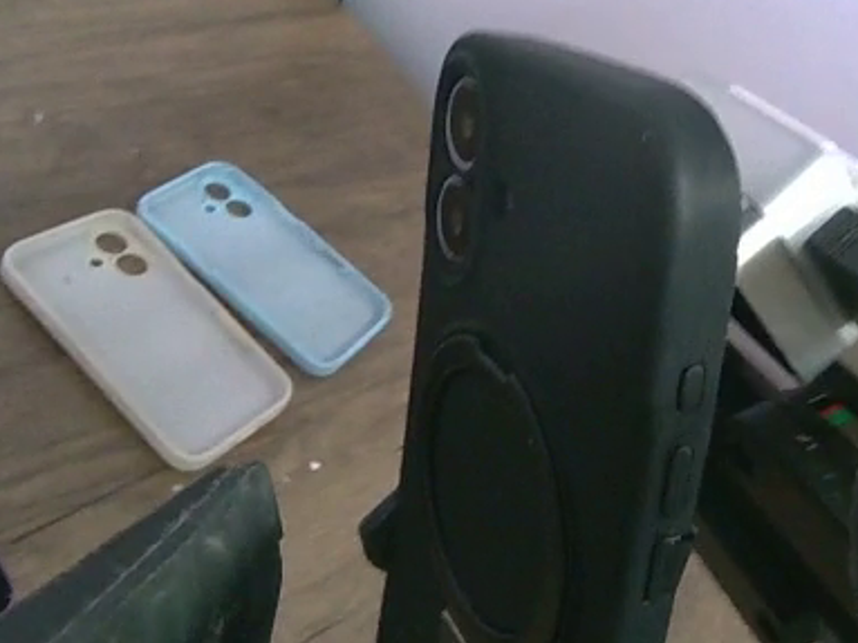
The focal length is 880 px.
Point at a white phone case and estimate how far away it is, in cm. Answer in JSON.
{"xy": [110, 292], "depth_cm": 46.3}
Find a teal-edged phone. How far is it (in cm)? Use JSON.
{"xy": [265, 263], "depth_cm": 53.3}
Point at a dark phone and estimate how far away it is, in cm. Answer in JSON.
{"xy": [583, 184], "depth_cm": 11.8}
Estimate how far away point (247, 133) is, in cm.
60.8
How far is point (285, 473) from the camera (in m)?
0.45
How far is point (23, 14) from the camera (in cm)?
57.3
